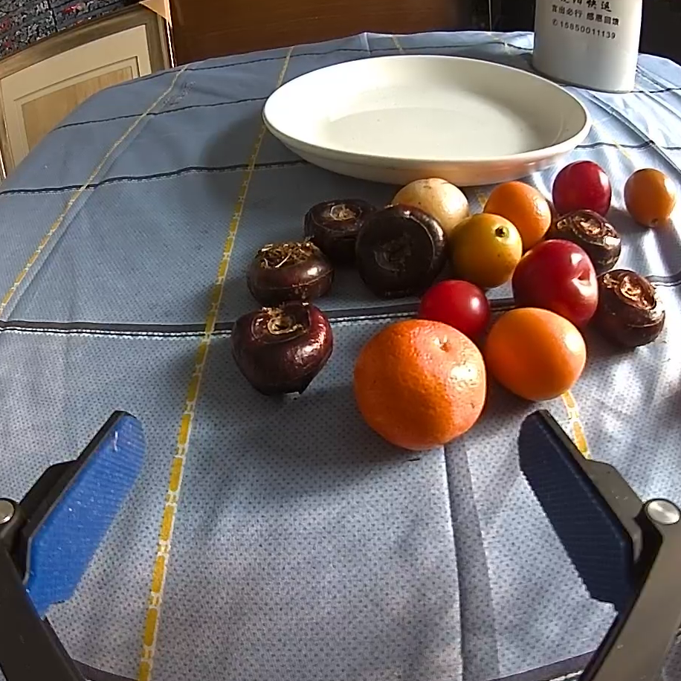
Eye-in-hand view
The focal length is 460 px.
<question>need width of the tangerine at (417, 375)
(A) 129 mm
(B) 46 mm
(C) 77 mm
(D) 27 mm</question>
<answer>(B) 46 mm</answer>
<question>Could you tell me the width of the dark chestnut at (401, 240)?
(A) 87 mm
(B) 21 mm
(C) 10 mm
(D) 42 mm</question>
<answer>(D) 42 mm</answer>
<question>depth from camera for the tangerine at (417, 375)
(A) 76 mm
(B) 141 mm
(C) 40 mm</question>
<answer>(B) 141 mm</answer>
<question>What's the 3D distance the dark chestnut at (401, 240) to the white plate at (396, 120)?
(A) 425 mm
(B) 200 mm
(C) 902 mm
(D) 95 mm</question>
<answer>(B) 200 mm</answer>
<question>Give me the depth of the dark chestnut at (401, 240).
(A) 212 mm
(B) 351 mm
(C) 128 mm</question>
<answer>(A) 212 mm</answer>
